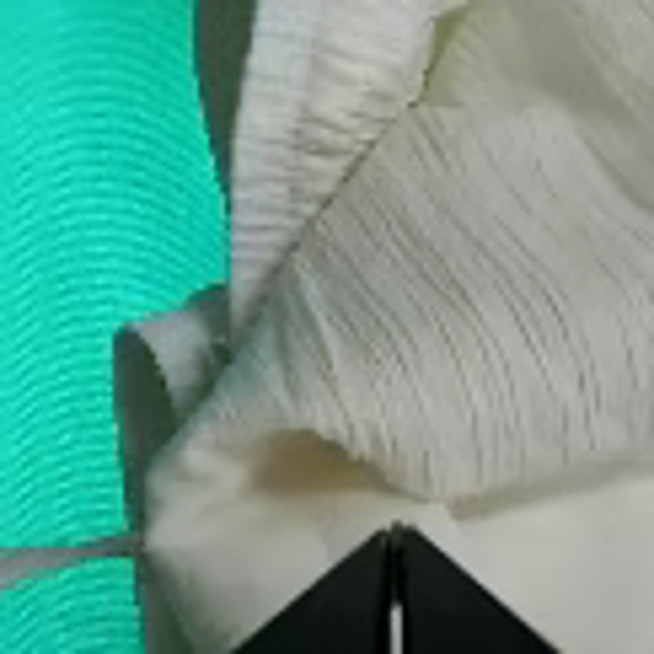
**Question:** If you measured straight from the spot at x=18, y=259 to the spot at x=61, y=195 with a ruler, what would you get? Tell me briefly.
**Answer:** Approximately 18 millimetres.

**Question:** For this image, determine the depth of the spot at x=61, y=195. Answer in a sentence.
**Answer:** It's about 298 millimetres away.

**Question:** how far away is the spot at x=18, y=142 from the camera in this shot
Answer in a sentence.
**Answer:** That's 294 millimetres.

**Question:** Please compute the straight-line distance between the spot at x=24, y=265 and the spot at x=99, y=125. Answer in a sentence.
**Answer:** My estimate is 37 millimetres.

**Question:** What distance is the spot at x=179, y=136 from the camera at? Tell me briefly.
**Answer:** Roughly 311 millimetres from the viewpoint.

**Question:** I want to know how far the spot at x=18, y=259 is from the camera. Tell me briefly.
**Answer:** Depth: 294 millimetres.

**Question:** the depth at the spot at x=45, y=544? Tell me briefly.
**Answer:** Roughly 295 millimetres from the viewpoint.

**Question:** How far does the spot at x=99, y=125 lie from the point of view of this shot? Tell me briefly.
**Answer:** Around 302 millimetres.

